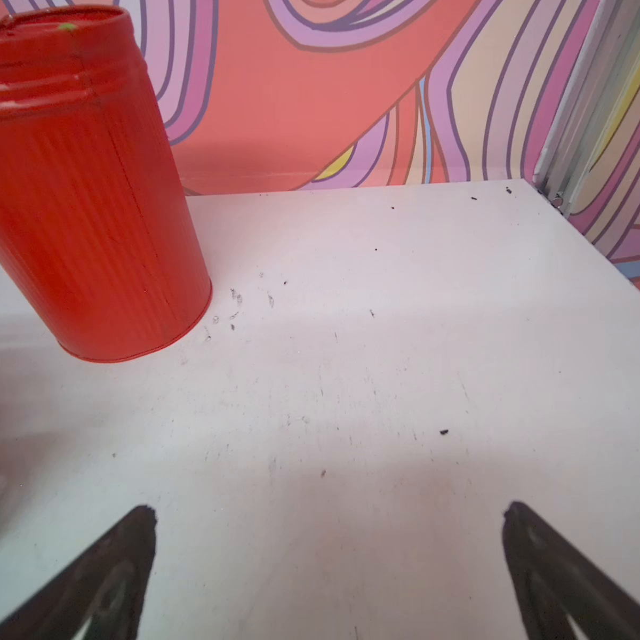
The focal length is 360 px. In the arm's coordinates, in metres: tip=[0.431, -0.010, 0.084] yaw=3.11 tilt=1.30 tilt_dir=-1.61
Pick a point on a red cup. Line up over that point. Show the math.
Red cup: pixel (20, 98)
Where the gripper would land: (330, 597)
Offset right in the image ≈ -0.123 m
Offset up in the image ≈ 0.120 m
Image right, in the arm's axes = (cos(yaw), sin(yaw)) = (cos(3.11), sin(3.11)) = (-1.000, 0.032)
Image up, in the arm's axes = (-sin(yaw), cos(yaw)) = (-0.032, -1.000)
Move = offset right × image right + offset up × image up = -0.123 × (-1.000, 0.032) + 0.120 × (-0.032, -1.000) = (0.119, -0.124) m
New position = tip + move = (0.431, -0.010) + (0.119, -0.124) = (0.550, -0.134) m
Length of the move = √(0.119² + (-0.124)²) = 0.172 m
Lined up before moving (within 0.02 m)? 0.172 ≥ 0.02, so no
